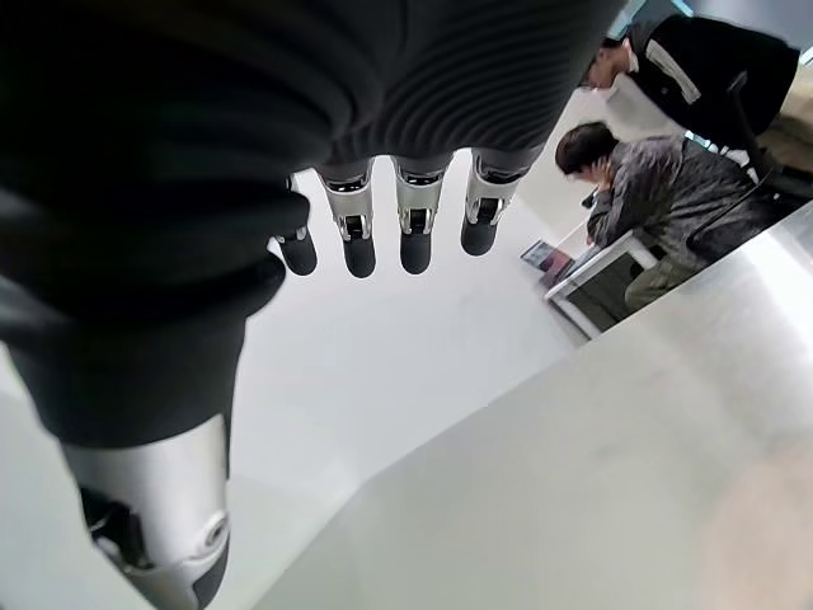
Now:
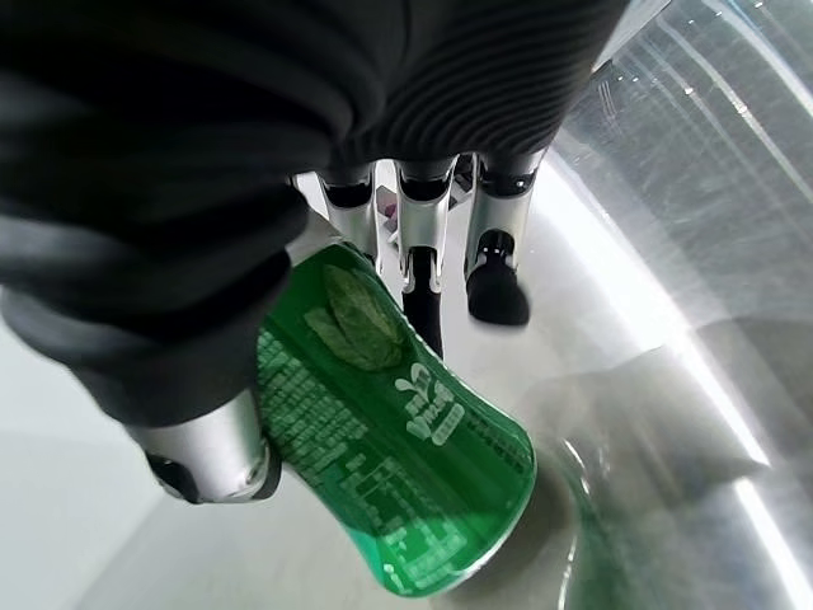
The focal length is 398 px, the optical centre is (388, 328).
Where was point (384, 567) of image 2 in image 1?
out of view
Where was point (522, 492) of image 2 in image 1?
out of view
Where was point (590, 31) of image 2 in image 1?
on the gripper
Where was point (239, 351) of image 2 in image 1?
on the gripper
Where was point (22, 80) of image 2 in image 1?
on the gripper
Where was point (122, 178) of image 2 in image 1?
on the gripper
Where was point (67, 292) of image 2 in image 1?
on the gripper
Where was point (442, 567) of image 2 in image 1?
out of view
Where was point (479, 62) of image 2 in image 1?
on the gripper
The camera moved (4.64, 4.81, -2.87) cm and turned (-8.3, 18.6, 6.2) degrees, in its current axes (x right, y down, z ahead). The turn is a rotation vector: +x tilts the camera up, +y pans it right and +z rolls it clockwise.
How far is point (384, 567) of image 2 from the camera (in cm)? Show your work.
Match in image 1: out of view, so can't triangulate
Depth ≈ 9.8 cm
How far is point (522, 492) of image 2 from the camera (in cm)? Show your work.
Match in image 1: out of view, so can't triangulate
Depth ≈ 9.9 cm
